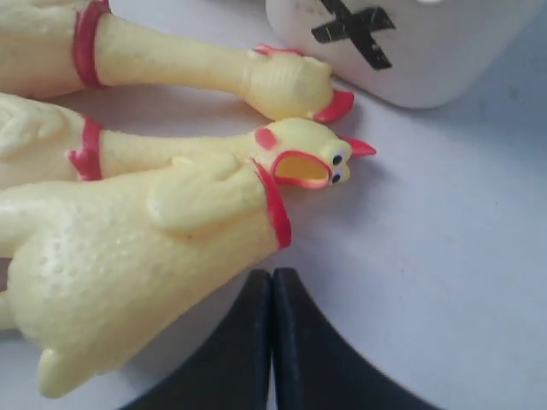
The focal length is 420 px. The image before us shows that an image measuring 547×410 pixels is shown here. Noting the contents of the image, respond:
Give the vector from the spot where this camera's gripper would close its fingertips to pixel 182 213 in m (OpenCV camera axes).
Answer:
(-0.037, -0.021, 0.054)

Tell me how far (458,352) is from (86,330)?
0.634 ft

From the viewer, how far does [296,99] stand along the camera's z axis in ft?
0.836

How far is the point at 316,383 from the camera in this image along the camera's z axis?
0.065 meters

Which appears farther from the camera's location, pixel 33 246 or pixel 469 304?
pixel 469 304

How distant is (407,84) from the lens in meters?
0.267

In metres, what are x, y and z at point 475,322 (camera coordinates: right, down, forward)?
(0.116, 0.078, 0.243)

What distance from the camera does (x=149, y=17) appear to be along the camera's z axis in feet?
1.037

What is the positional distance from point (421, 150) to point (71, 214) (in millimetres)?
217

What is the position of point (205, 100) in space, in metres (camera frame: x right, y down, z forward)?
(-0.046, -0.060, 0.291)

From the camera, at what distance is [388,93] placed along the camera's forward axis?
0.283 metres

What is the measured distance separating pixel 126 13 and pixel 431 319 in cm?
29.6

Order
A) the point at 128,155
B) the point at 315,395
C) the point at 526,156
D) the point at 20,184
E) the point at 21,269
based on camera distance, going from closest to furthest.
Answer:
the point at 315,395
the point at 21,269
the point at 20,184
the point at 128,155
the point at 526,156

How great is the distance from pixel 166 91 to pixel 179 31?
54 mm

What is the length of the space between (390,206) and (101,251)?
6.90 inches

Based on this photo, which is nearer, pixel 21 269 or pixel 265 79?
pixel 21 269

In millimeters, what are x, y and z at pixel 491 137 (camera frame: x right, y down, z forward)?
(150, -34, 291)

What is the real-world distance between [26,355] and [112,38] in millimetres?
178

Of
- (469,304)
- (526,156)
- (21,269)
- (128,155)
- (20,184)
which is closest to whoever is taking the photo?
(21,269)

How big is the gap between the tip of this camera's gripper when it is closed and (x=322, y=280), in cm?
13.3

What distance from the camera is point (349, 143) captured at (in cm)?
26.2

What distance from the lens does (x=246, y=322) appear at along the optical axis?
0.284 ft

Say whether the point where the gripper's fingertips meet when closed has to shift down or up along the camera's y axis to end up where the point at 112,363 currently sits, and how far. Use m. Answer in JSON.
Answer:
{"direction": "down", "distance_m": 0.039}

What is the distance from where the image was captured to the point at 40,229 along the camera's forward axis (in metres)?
0.169

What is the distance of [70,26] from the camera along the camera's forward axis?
0.226 m

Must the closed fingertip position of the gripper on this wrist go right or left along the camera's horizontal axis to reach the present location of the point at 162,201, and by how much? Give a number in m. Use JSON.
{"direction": "left", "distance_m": 0.045}

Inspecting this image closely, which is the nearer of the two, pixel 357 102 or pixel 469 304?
pixel 469 304
